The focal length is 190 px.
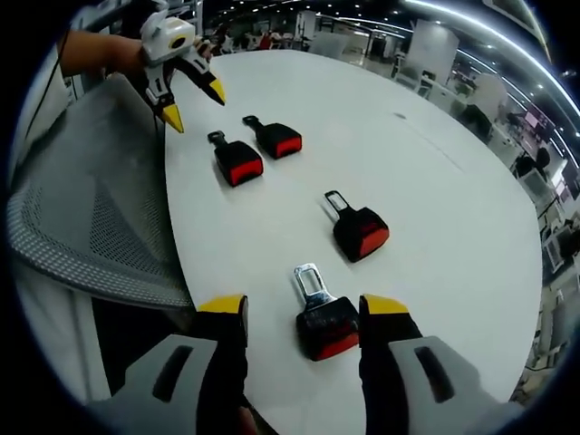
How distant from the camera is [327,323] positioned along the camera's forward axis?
13.1 centimetres

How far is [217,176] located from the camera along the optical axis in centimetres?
25.6

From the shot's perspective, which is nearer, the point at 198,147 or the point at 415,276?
the point at 415,276

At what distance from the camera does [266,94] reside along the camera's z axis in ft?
1.451

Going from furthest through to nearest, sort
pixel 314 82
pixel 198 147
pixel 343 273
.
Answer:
1. pixel 314 82
2. pixel 198 147
3. pixel 343 273

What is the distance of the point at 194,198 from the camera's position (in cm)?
22.8

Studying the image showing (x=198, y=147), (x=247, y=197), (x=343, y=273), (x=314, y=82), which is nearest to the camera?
(x=343, y=273)

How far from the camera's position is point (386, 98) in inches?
22.01

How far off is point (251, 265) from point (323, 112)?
38.6 centimetres

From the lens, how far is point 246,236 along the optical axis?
8.02 inches

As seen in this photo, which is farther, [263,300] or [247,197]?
[247,197]

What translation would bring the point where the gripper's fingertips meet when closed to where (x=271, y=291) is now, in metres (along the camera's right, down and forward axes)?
(-0.026, 0.007, 0.045)

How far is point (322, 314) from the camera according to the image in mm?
137

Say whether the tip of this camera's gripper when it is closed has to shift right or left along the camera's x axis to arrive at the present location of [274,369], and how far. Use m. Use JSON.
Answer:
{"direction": "left", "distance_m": 0.022}

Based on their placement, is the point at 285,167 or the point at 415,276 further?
the point at 285,167

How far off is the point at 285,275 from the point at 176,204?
0.168 metres

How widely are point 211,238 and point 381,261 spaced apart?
191 mm

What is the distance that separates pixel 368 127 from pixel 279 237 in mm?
363

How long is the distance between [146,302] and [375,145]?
441mm

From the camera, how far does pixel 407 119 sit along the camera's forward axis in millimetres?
490

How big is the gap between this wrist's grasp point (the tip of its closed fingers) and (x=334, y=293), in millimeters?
61

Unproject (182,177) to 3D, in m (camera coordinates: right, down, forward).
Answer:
(-0.169, -0.061, 0.249)

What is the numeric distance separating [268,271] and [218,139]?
24.8cm

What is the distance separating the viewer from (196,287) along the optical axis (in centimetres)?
16.2

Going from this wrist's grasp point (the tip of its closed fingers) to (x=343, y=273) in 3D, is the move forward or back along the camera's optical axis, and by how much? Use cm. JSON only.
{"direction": "forward", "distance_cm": 6.3}

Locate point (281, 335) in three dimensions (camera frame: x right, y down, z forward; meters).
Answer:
(-0.012, 0.103, 0.146)

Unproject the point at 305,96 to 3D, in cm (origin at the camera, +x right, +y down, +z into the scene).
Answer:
(2.8, -33.1, 44.9)
